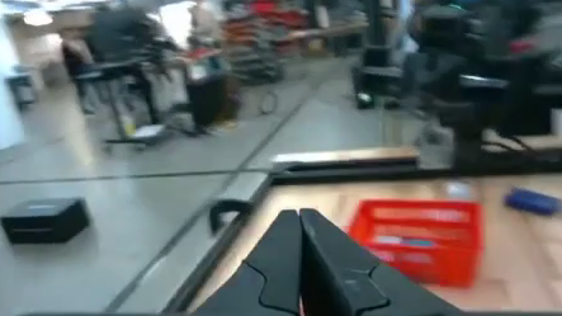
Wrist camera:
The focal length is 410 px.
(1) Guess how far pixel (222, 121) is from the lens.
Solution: The depth is 14.8 ft.
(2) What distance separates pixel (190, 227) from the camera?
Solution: It's 8.2 ft away.
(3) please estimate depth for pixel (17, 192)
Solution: Estimated at 12.0 ft.
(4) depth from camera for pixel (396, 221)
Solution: Around 1.9 ft.
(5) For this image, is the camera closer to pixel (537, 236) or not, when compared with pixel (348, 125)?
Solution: yes
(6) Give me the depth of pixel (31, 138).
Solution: Close to 17.2 ft.
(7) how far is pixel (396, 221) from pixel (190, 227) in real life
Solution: roughly 6.9 ft
